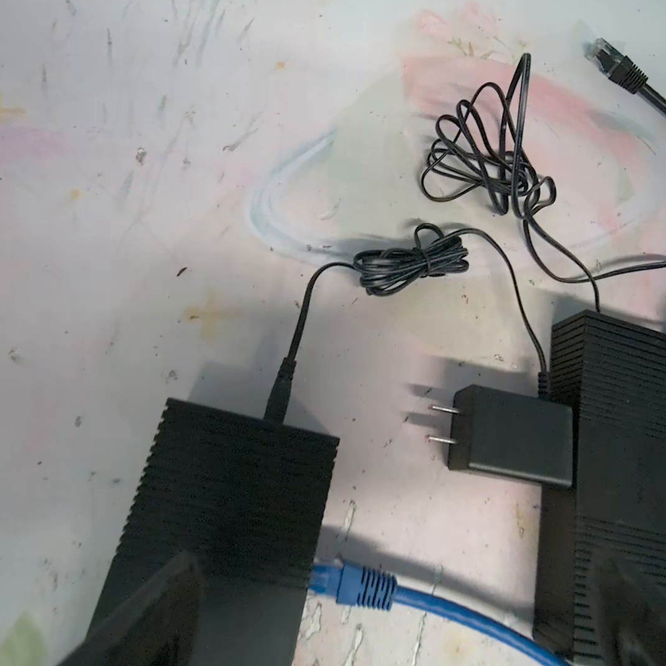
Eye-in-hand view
tcp to the cabled switch @ [232, 502] along the approach axis, how far
(in centimeters) Round it. Use a full sentence. -> The fingertips would draw level with the cabled switch @ [232, 502] after a forward move of 5 cm.
How far must the arm move sideways so the gripper is aligned with the cabled switch @ [232, 502] (centimeters)? Round it. Use a full sentence. -> The lateral offset of the cabled switch @ [232, 502] from the gripper fingertips is 6 cm to the left.
